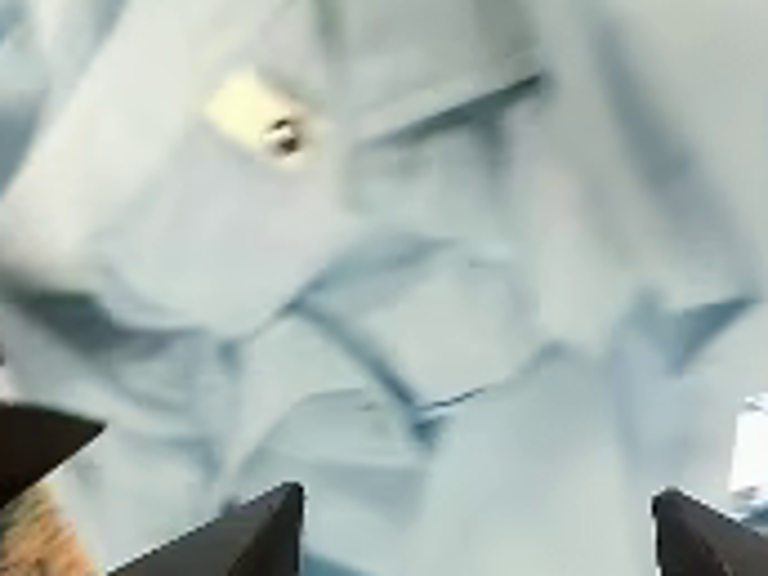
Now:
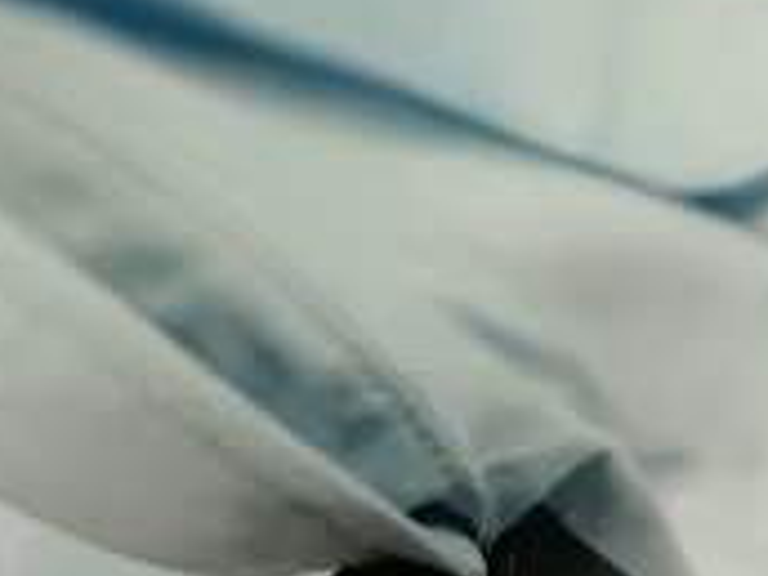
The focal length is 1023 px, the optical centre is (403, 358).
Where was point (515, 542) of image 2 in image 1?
on the gripper
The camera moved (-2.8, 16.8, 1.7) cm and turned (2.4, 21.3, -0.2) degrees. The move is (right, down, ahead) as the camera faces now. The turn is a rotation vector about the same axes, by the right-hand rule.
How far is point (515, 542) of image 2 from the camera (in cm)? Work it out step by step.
Match in image 1: it moves with the camera, so can't triangulate
Depth by eye ≈ 14.2 cm
